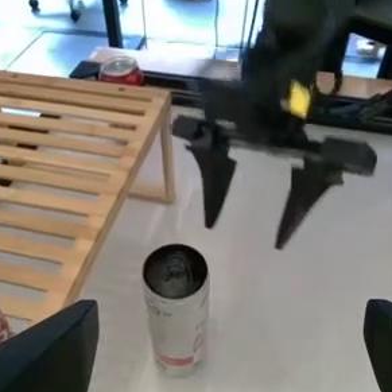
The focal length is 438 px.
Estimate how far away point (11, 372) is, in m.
0.068
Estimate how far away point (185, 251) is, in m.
0.370
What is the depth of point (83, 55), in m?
2.464
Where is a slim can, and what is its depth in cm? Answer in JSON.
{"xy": [175, 311], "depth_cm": 35.6}
